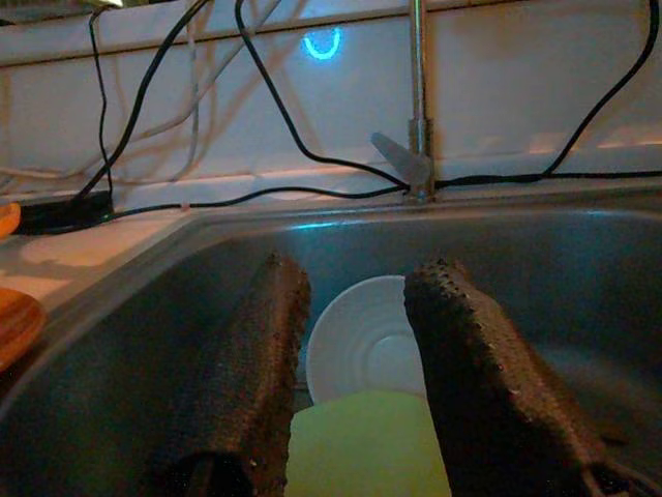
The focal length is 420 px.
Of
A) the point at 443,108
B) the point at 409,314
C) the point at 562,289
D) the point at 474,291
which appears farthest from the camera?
the point at 443,108

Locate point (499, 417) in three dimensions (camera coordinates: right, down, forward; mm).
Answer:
(25, 26, 61)

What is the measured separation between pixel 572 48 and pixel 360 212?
291mm

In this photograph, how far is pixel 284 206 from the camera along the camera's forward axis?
0.50m

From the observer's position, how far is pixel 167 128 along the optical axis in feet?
1.71

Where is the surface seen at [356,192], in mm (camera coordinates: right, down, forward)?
(31, -64, 510)

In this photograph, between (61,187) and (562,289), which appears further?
(61,187)

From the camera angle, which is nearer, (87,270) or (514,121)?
(87,270)

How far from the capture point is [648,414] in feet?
1.19

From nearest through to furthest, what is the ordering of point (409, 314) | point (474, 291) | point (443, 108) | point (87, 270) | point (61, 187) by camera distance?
point (474, 291), point (409, 314), point (87, 270), point (443, 108), point (61, 187)

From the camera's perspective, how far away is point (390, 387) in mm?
421

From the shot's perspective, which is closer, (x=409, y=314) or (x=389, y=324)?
(x=409, y=314)

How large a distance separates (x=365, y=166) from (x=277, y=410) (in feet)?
1.46

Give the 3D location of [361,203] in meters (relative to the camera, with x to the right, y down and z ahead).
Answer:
(0.037, -0.048, 0.494)

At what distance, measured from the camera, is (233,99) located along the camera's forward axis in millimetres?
503

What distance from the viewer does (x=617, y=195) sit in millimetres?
420

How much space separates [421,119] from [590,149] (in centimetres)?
21.2

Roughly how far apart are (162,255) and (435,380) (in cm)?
35.8

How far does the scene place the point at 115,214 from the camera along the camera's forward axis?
52.6 cm

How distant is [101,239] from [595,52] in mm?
579

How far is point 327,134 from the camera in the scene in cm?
50.7

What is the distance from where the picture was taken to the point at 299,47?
47.4 centimetres

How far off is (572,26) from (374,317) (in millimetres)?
376
